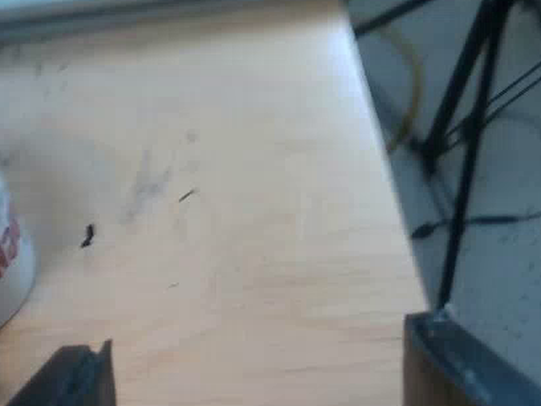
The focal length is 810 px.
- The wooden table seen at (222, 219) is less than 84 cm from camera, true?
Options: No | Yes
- Yes
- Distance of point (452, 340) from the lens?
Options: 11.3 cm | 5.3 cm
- 11.3 cm
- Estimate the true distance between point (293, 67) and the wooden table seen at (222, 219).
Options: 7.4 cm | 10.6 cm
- 10.6 cm
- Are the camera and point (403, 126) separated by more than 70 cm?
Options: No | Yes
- Yes
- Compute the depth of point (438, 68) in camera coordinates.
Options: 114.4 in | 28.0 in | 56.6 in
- 56.6 in
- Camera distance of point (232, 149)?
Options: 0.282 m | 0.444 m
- 0.444 m
